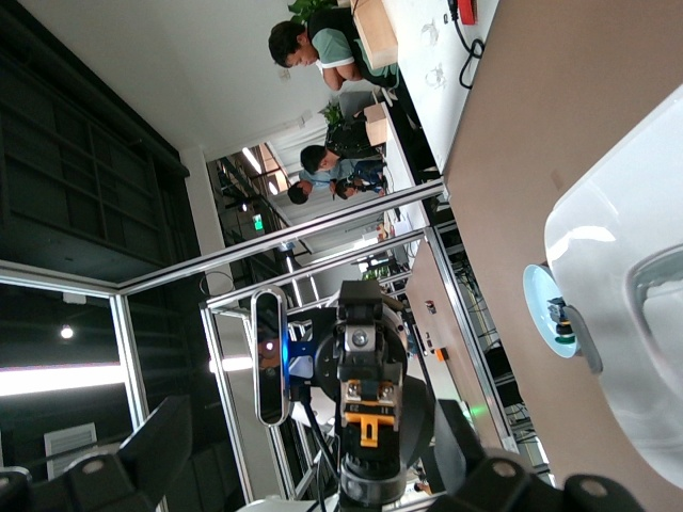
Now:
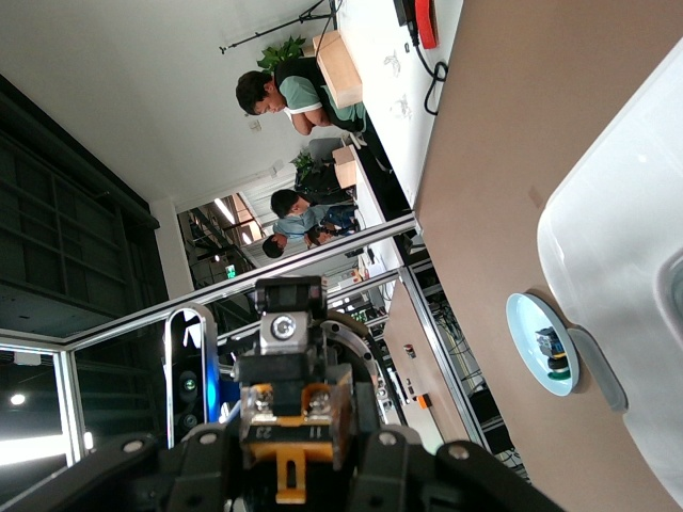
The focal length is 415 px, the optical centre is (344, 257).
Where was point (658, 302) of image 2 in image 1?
[626, 297]
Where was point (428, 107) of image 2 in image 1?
[463, 80]
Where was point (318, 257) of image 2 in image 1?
[349, 218]
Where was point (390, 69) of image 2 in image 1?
[427, 37]
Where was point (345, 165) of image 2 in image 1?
[376, 123]
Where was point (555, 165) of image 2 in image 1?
[576, 154]
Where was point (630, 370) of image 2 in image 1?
[604, 343]
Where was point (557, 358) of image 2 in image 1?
[564, 325]
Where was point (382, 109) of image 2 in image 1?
[417, 76]
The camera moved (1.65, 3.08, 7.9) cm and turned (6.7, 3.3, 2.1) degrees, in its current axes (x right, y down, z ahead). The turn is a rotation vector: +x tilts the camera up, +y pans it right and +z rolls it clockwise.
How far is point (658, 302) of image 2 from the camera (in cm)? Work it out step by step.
Match in image 1: (626, 297)
Lens distortion: small
With the camera's turn undone = (626, 297) rotated by (-6.7, -3.3, -2.1) degrees = (599, 335)
Shift in x = 599 − 658 = -59 px
Pixels from centre = 599 − 344 = 255 px
Depth = (focal length × move right − pixels from centre × move ahead) / shift = (415 × 1.65 − 255 × 7.9) / (-59) = (684.75 − 2014.5) / (-59) = -1329.75 / (-59) = 22.5 cm
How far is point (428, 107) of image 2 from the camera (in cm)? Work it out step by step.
Match in image 1: (463, 80)
Lens distortion: small
With the camera's turn undone = (463, 80) rotated by (-6.7, -3.3, -2.1) degrees = (428, 133)
Shift in y = 133 − 107 = 26 px
Pixels from centre = 133 − 257 = -124 px
Depth = (focal length × move down − pixels from centre × move ahead) / shift = (415 × 3.08 − (-124) × 7.9) / 26 = (1278.2 − (-979.6)) / 26 = 2257.8 / 26 = 86.8 cm
